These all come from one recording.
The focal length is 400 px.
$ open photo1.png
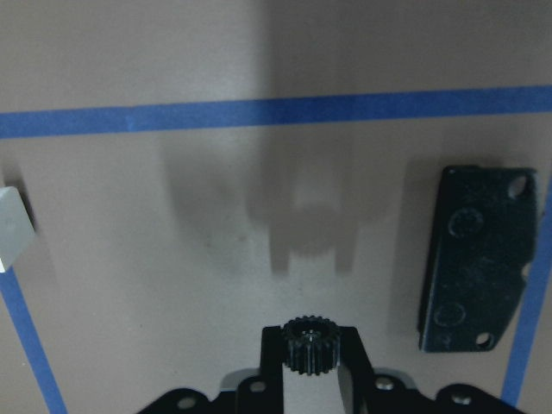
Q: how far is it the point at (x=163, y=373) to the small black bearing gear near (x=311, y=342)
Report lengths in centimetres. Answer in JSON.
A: {"result_cm": 10.4}
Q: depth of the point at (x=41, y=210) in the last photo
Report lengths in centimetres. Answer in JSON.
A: {"result_cm": 16.9}
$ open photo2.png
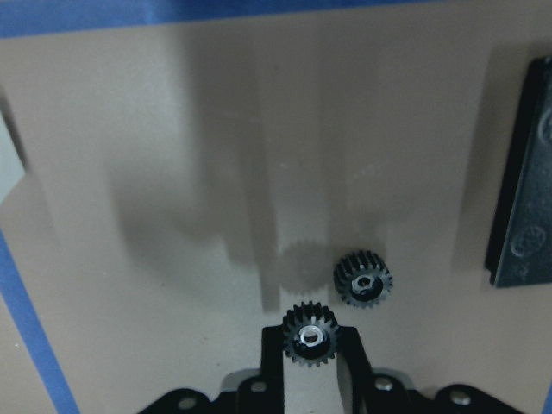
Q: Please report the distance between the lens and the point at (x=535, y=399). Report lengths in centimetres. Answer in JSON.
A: {"result_cm": 21.2}
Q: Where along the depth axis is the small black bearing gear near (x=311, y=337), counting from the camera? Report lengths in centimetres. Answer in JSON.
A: {"result_cm": 15.2}
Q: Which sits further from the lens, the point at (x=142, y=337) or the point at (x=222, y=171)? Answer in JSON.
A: {"result": "point at (x=142, y=337)"}
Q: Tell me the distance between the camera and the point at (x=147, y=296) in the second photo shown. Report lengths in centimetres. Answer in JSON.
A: {"result_cm": 16.1}
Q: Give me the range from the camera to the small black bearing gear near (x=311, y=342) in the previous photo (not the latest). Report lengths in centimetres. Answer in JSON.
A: {"result_cm": 14.0}
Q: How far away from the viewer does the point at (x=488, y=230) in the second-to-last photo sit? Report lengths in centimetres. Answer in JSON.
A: {"result_cm": 16.2}
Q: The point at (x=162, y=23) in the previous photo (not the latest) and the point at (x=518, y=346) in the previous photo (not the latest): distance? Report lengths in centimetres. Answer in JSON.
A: {"result_cm": 21.6}
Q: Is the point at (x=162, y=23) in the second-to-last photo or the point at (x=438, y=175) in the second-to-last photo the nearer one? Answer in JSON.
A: {"result": "point at (x=162, y=23) in the second-to-last photo"}
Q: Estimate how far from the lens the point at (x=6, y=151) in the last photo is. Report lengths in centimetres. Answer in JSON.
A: {"result_cm": 12.6}
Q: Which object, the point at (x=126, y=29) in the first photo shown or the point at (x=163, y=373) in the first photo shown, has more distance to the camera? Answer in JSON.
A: {"result": "point at (x=163, y=373) in the first photo shown"}
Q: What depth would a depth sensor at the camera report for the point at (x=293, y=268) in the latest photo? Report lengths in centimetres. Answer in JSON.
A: {"result_cm": 16.1}
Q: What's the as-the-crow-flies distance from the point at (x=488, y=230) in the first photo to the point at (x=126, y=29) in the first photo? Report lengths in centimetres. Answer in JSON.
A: {"result_cm": 15.8}
